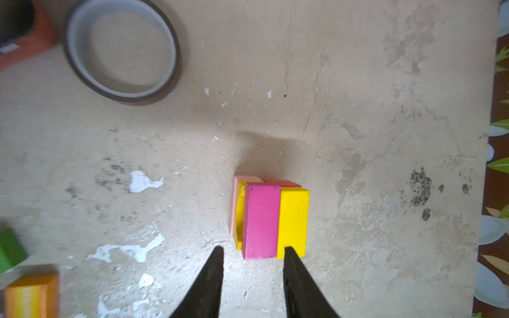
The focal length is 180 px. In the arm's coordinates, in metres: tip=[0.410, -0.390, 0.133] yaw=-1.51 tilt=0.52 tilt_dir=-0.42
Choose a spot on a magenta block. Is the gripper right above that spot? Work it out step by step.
Magenta block: pixel (262, 193)
Where the gripper would land: (226, 204)
Error right in the picture ≈ 0.024 m
Error up in the picture ≈ 0.022 m
Picture right, in the arm's axes = (cos(yaw), sin(yaw)) = (cos(-1.51), sin(-1.51)) = (0.061, -0.998)
Picture up, in the arm's axes = (-sin(yaw), cos(yaw)) = (0.998, 0.061)
Move = error right × picture right + error up × picture up = 0.024 × (0.061, -0.998) + 0.022 × (0.998, 0.061) = (0.023, -0.023) m
Target = tip + move = (0.410, -0.390) + (0.023, -0.023) = (0.433, -0.413) m
Length of the move = √(0.023² + (-0.023)²) = 0.033 m
Lined up (within 0.02 m)? 0.033 ≥ 0.02, so no
